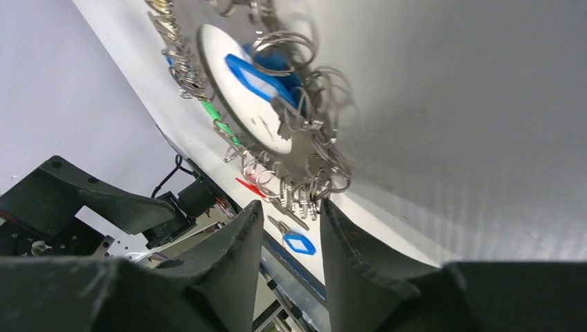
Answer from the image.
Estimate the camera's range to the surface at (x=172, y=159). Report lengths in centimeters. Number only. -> 86.7
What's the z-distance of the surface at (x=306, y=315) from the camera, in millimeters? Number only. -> 756
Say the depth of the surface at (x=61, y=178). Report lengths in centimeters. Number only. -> 26.7
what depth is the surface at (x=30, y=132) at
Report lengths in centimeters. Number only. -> 63.2
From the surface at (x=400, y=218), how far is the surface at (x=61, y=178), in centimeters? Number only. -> 29.1
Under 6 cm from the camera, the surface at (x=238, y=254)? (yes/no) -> no
